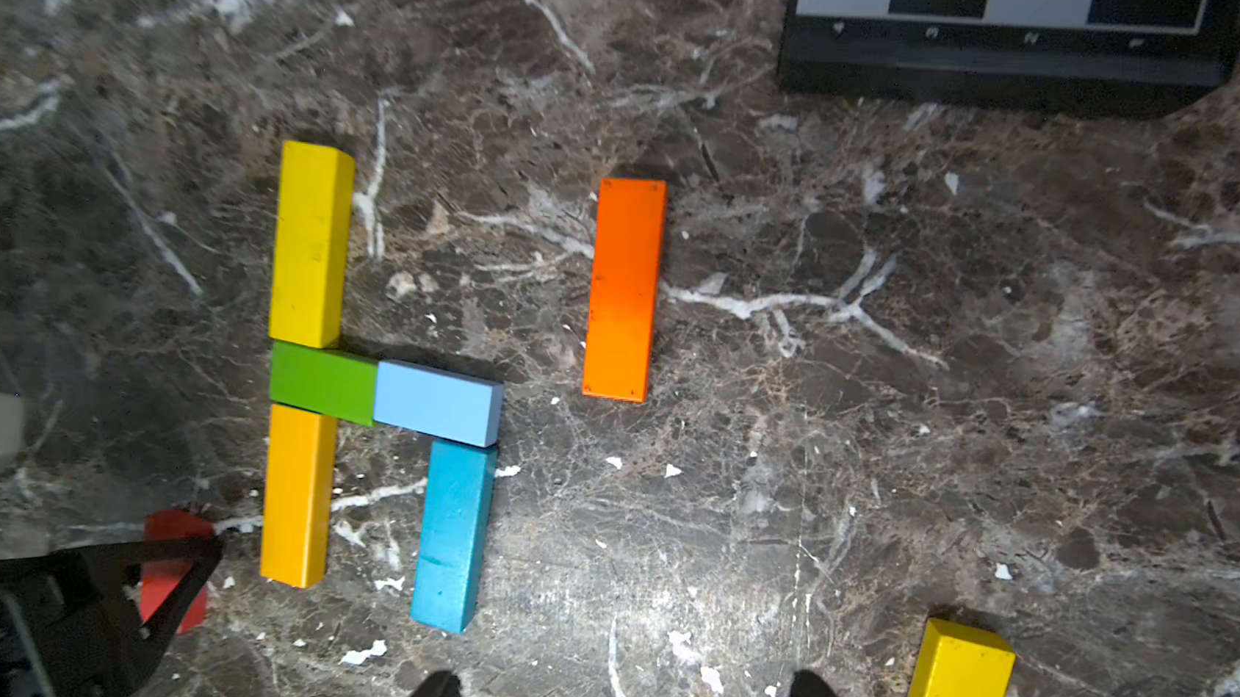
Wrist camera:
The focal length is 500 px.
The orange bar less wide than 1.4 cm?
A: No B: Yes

A

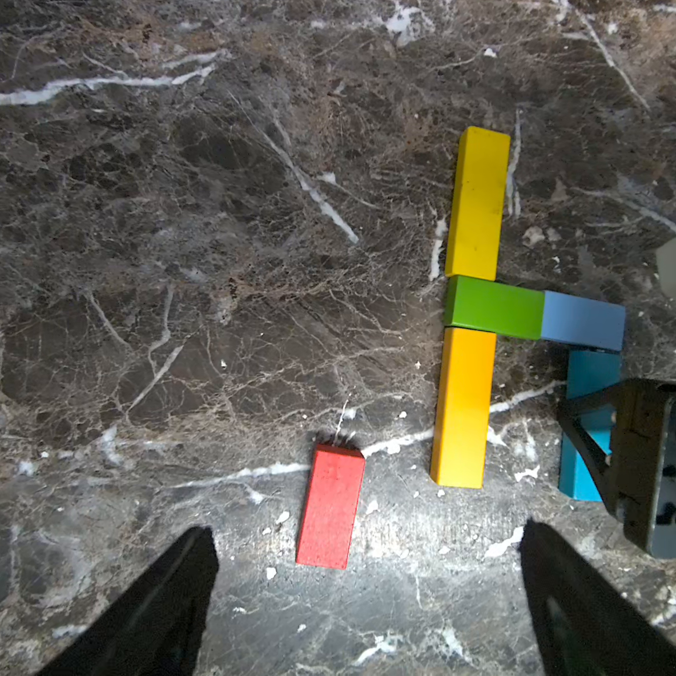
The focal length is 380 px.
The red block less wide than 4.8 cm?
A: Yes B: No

A

